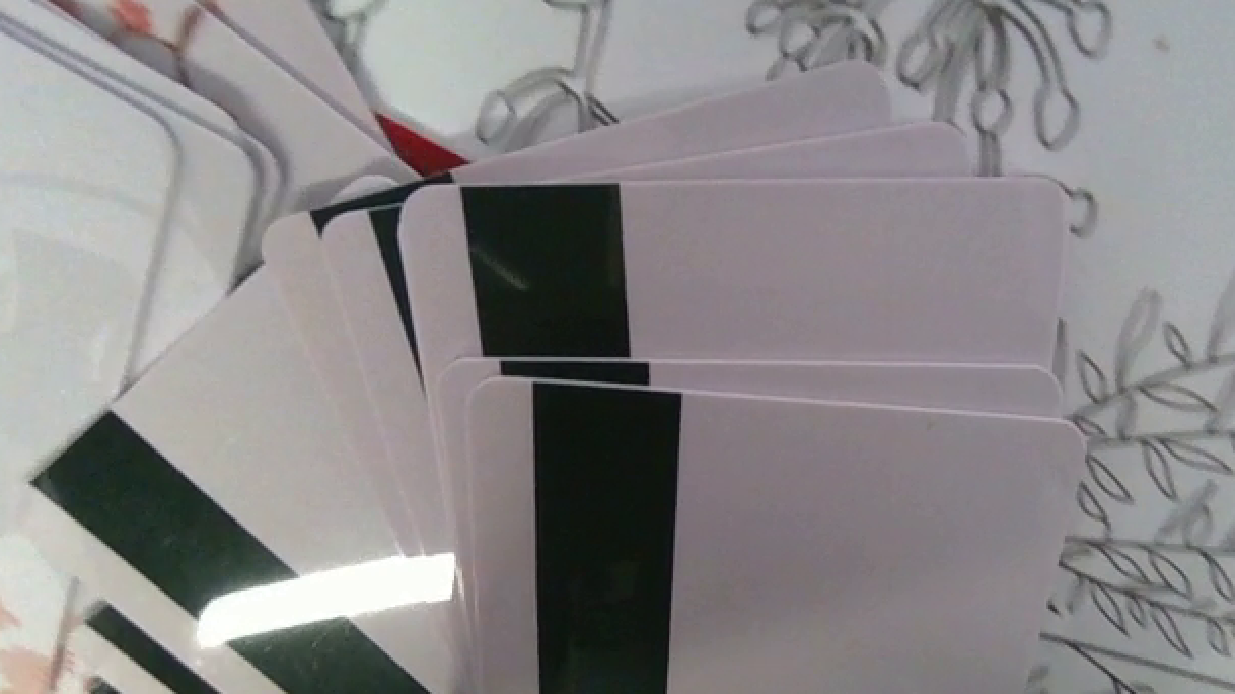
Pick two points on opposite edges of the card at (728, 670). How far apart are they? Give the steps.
True size ≈ 5.4 cm
Edges: (480, 654), (1022, 691)
Apparent size = √((1022 - 480)² + (691 - 654)²) = 543 px
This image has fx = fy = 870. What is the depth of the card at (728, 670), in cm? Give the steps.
Distance from the camera = focal length × true size / apparent size = 870 × 5.4 / 543 = 8.7 cm
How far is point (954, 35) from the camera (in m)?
0.066
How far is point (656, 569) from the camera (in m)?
0.080
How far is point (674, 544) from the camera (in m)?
0.079
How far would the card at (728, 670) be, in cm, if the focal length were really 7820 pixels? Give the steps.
Distance from the camera = focal length × true size / apparent size = 7820 × 5.4 / 543 = 77.8 cm
